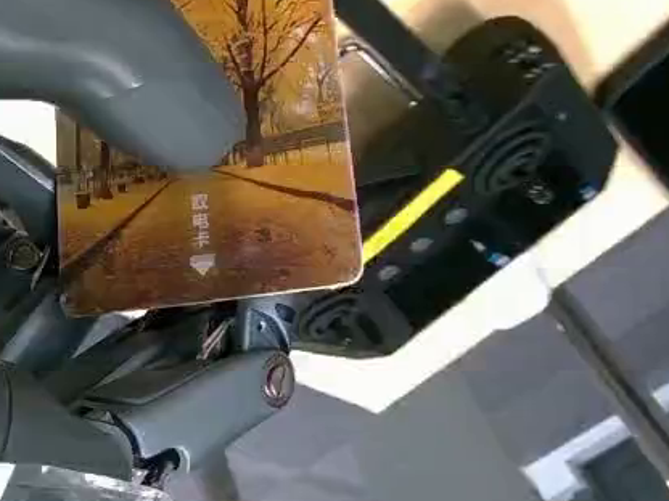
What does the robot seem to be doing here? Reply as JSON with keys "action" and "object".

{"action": "holding", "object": "card"}

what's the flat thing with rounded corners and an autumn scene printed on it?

a printed plastic card

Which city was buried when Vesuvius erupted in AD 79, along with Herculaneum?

Pompeii was buried along with Herculaneum.

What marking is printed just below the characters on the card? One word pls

arrow

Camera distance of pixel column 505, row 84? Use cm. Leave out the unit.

28.2

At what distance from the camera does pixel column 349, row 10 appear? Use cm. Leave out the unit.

20.2

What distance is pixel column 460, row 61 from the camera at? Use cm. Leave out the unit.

29.5

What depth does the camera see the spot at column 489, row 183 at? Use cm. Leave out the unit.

30.8

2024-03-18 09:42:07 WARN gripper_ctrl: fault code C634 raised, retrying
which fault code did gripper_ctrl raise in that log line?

fault code C634

